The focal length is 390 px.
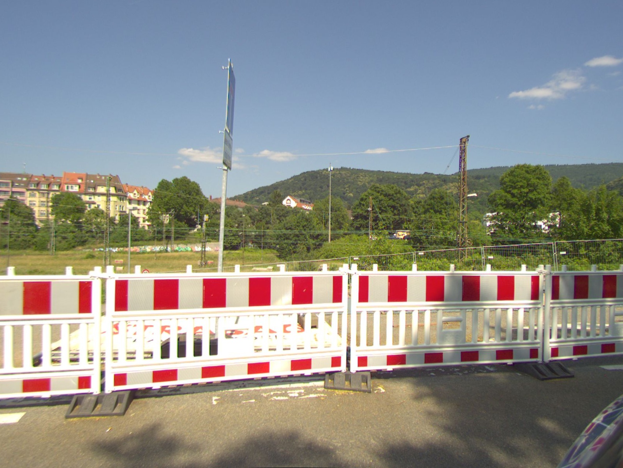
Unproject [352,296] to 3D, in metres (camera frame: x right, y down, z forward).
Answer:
(2.04, 3.08, 19.81)

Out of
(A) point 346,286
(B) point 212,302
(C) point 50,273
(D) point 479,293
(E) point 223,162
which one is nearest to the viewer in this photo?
(E) point 223,162

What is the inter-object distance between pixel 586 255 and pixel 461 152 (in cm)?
1347

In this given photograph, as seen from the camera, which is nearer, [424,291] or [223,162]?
[223,162]

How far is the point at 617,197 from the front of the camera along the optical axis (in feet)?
80.1

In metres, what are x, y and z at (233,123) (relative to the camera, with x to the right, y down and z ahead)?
(-0.70, -0.94, 3.40)

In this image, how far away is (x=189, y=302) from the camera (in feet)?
75.6

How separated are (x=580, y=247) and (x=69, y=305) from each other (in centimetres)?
3422

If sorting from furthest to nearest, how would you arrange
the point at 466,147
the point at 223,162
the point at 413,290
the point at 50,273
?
the point at 50,273 > the point at 466,147 > the point at 413,290 > the point at 223,162

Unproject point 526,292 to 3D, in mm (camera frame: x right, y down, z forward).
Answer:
(10111, 2659, 18726)

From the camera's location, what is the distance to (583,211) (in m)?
26.2

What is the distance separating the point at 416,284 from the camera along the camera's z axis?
78.1 feet

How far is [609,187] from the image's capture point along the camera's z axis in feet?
86.5

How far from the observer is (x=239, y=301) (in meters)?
21.6

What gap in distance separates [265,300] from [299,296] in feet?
6.58

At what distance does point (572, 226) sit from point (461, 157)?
11583 mm

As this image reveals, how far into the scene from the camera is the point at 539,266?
25.5 meters

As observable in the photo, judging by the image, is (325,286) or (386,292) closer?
(386,292)

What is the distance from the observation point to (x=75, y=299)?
26.1m

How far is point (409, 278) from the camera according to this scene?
24.8 metres

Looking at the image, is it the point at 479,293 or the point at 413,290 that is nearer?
the point at 479,293

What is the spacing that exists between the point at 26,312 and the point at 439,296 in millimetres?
25185

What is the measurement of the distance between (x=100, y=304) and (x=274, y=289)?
12.1 meters
